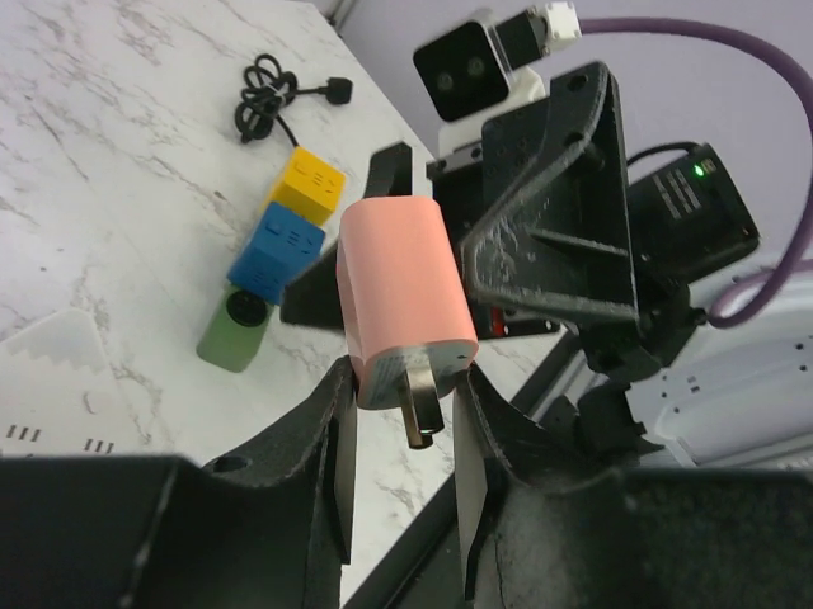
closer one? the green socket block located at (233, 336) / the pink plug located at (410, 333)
The pink plug.
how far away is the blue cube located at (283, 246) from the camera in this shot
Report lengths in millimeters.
Roughly 425 millimeters.
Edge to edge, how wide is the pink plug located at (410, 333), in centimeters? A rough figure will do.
Roughly 3 centimeters.
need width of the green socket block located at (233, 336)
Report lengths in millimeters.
Roughly 44 millimeters.
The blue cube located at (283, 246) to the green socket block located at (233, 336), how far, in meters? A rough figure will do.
Roughly 0.09 meters.
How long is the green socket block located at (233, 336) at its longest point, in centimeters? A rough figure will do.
Roughly 7 centimeters.
